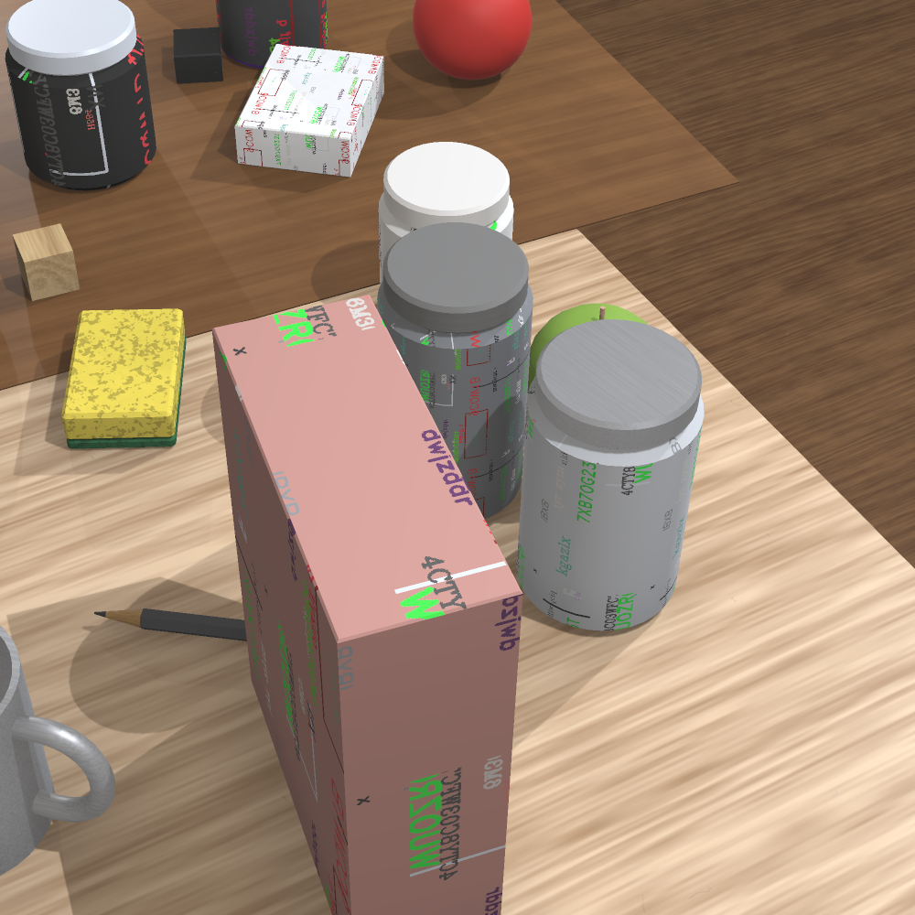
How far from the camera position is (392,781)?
563 mm

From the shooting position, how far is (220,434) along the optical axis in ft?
2.842

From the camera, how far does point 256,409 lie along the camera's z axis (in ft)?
1.883

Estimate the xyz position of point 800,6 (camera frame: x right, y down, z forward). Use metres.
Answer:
(0.619, -0.814, 3.000)

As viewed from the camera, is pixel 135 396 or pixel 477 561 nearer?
pixel 477 561

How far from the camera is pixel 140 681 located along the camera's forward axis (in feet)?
2.462

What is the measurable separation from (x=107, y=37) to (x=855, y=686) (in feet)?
1.827

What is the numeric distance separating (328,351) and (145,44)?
61.8 cm

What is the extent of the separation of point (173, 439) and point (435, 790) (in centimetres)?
33.5

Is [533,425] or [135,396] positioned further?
[135,396]

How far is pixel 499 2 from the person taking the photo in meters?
1.063

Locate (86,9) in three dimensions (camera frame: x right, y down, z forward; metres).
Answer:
(-0.220, -0.265, 0.983)

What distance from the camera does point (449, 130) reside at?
107.0 cm

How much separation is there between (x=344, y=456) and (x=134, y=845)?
0.229 meters

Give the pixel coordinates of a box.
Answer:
(310, 110)

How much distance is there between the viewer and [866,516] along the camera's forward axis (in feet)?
6.866

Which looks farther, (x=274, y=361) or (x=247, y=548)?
(x=247, y=548)

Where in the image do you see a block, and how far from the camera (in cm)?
[46,262], 92.6 cm

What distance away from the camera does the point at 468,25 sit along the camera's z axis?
1.061m
